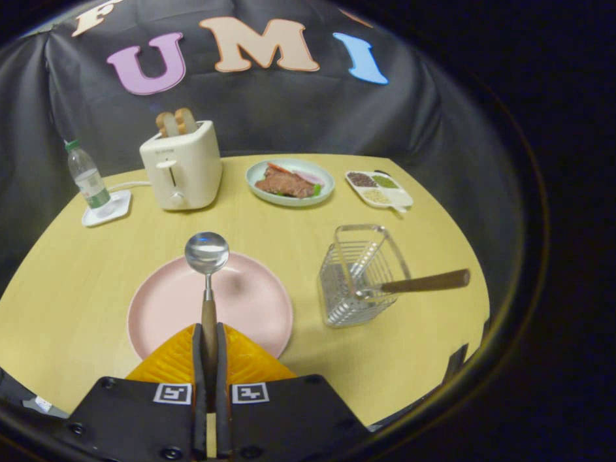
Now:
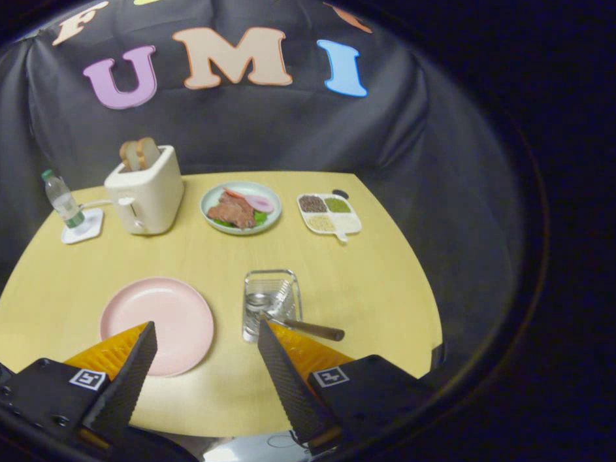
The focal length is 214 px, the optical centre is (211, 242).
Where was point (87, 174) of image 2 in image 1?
[111, 161]
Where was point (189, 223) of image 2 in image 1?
[234, 198]
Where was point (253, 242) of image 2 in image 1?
[311, 214]
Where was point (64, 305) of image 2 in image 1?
[80, 293]
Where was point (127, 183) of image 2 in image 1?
[167, 144]
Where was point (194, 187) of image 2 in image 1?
[233, 166]
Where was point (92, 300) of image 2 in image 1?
[117, 285]
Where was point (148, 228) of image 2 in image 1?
[189, 200]
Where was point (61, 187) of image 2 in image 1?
[86, 162]
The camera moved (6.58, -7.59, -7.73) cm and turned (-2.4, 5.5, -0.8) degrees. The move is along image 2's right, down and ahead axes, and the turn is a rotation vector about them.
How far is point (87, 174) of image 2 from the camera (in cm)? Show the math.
Match in image 1: (111, 161)
Lens distortion: too large to triangulate
Depth by eye ≈ 80.0 cm
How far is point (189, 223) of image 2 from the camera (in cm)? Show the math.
Match in image 1: (234, 198)
Lens distortion: too large to triangulate
Depth by eye ≈ 55.0 cm
